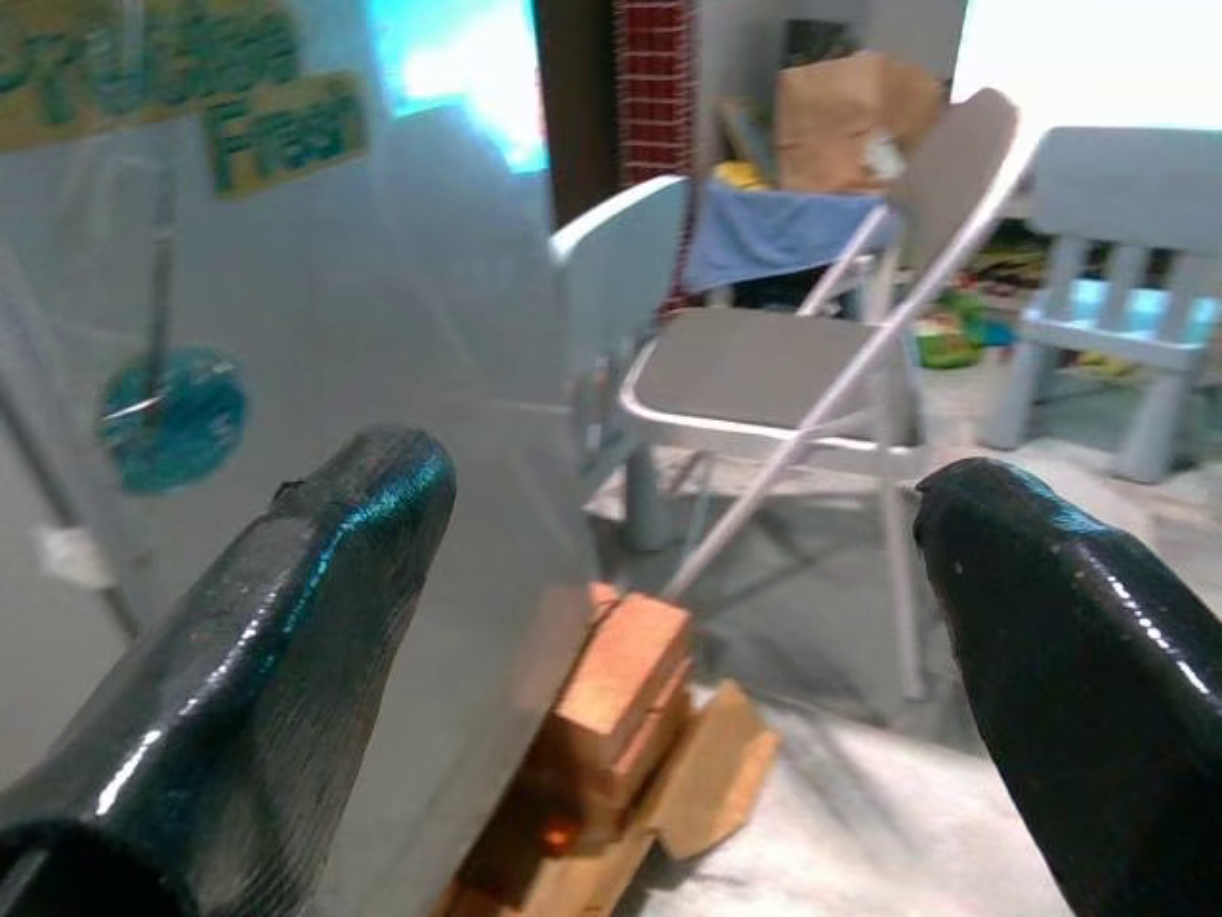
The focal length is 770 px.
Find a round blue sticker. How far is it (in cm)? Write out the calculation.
Location: (172, 419)
Edge pixels: (107, 446), (244, 387)
Apparent size = sqrt((244 - 107)**2 + (446 - 387)**2) = 149 px
Physical size ~ 7.0 cm
Distance from the camera = focal length * physical size / apparent size = 770 * 7.0 / 149 = 36.2 cm
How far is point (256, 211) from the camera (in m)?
0.380
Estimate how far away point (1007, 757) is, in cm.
8.4
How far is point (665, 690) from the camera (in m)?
0.898
